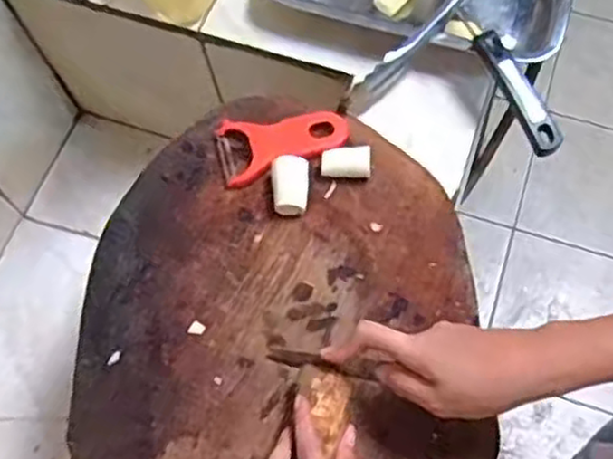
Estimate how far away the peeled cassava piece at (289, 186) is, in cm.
60.7
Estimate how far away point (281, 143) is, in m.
0.633
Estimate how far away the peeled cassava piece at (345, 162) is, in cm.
62.3
